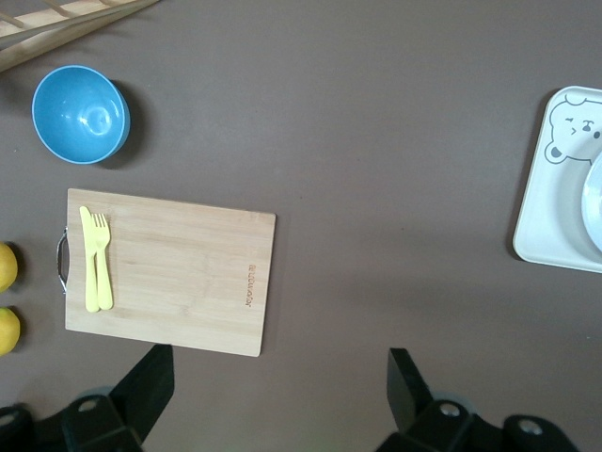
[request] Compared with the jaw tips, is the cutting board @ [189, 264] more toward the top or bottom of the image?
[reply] top
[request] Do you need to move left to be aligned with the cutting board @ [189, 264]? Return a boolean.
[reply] true
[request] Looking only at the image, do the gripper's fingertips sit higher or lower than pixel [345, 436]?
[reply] higher
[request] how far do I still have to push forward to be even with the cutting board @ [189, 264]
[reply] around 41.5 cm
